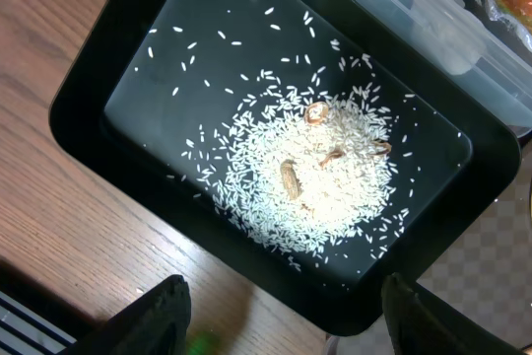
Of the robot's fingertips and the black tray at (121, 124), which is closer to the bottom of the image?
The robot's fingertips.
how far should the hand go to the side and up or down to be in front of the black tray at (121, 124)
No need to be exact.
13 cm left, 0 cm up.
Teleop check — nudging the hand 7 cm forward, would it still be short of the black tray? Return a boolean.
True
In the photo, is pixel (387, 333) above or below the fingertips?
Below.
